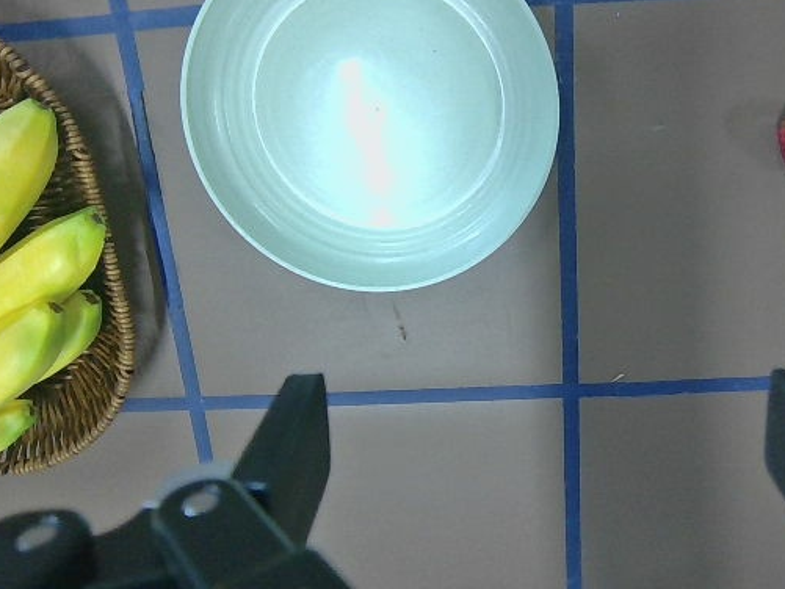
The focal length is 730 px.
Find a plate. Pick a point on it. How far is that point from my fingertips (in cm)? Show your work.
Where the fingertips would meet: at (546, 388), depth ≈ 15.9 cm
Plate: at (372, 83), depth ≈ 39.2 cm
Ahead = object depth - fingertip depth = 39.2 - 15.9 = 23.3 cm
Right of the fingertips ≈ -7.6 cm
Down from the fingertips ≈ -10.7 cm
Straight-line distance = √(ahead² + right² + down²) = √(23.3² + (-7.6)² + (-10.7)²) = 26.7 cm
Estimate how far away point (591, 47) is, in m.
0.39
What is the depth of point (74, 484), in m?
0.48
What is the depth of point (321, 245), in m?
0.41
